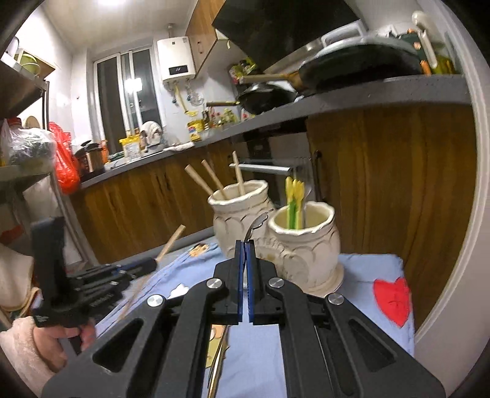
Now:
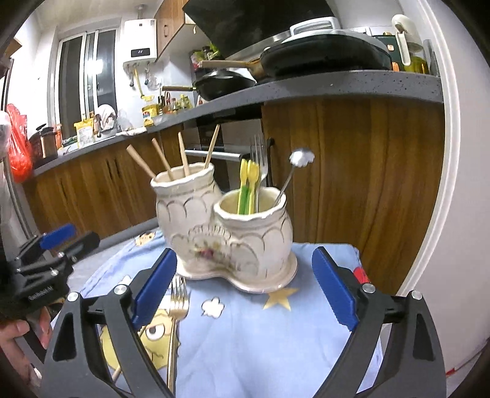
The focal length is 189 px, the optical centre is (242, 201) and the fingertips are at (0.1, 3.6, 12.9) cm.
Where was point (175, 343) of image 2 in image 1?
[224, 346]
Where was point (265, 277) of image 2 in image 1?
[314, 286]
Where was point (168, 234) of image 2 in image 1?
[225, 247]
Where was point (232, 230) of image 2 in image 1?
[286, 243]
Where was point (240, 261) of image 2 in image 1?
[291, 271]
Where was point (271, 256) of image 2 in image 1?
[320, 266]
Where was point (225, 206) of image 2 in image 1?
[279, 221]
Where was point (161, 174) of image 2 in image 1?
[217, 192]
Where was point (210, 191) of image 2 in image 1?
[264, 207]
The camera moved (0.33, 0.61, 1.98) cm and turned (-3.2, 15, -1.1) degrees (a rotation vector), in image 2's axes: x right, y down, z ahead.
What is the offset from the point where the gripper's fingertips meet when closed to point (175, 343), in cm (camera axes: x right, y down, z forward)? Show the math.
In image 1: (224, 346)
Lens distortion: too large to triangulate
Depth by eye ≈ 15.7 cm
Right of the camera ≈ -7.6 cm
Down from the camera ≈ 16.1 cm
From the fingertips = (right, down, depth) − fingertips = (-7.6, 16.1, 15.7) − (0.1, 3.6, 12.9) = (-7.7, 12.5, 2.8) cm
Between the fingers? no
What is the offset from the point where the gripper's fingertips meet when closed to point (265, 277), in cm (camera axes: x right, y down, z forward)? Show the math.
In image 1: (314, 286)
Lens distortion: too large to triangulate
Depth by eye ≈ 20.7 cm
Right of the camera ≈ 2.7 cm
Down from the camera ≈ 9.0 cm
From the fingertips = (right, down, depth) − fingertips = (2.7, 9.0, 20.7) − (0.1, 3.6, 12.9) = (2.6, 5.4, 7.8) cm
Between the fingers? no
